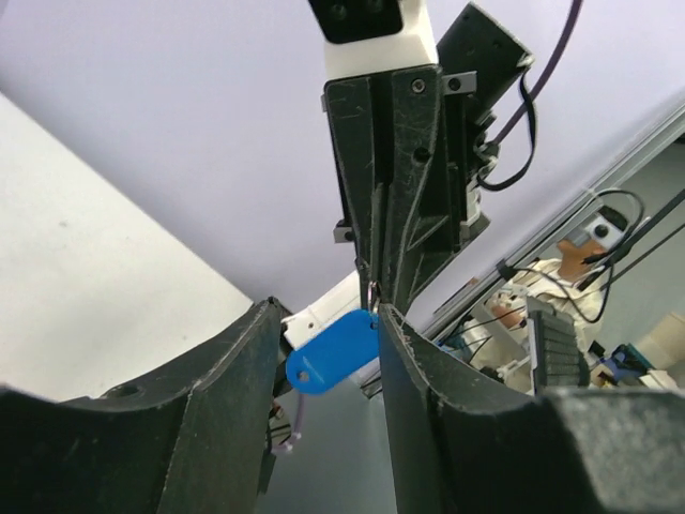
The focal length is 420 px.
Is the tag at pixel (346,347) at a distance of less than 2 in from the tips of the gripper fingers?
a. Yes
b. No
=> a.
